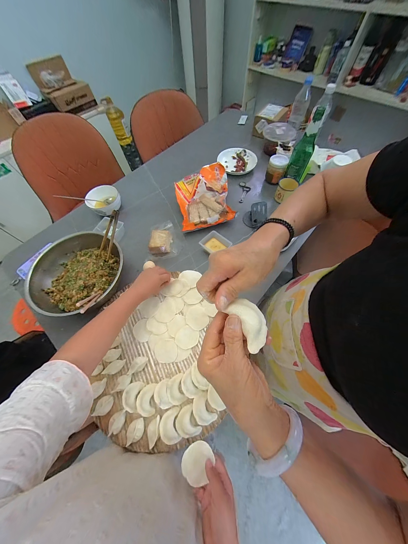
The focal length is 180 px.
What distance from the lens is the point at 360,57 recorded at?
1316 mm

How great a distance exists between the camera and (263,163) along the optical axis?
84.6 cm

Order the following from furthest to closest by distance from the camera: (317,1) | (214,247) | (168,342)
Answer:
(317,1)
(214,247)
(168,342)

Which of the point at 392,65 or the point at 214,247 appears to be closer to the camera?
the point at 214,247

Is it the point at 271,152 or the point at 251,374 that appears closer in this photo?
the point at 251,374

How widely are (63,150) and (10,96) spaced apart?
816mm

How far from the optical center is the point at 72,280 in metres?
0.533

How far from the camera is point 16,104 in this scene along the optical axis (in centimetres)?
120.0

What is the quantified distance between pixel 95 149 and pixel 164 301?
0.950m

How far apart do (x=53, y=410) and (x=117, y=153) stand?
2.067 m

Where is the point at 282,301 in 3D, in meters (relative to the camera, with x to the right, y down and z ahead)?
(0.189, 0.072, 0.427)

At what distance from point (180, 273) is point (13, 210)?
66.00 inches

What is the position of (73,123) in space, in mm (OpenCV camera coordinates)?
(-625, -712, 849)

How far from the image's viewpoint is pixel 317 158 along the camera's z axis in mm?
831

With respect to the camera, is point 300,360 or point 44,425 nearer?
point 44,425

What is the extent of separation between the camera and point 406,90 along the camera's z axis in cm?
117.2

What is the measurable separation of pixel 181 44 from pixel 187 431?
238.4 centimetres

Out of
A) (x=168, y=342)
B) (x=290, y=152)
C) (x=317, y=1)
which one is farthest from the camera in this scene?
(x=317, y=1)

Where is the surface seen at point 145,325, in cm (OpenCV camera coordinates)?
(-16.5, 15.1, 49.8)

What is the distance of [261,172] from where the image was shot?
0.841 m

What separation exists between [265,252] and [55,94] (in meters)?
1.870

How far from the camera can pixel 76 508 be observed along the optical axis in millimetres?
202

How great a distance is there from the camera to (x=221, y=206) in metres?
0.653
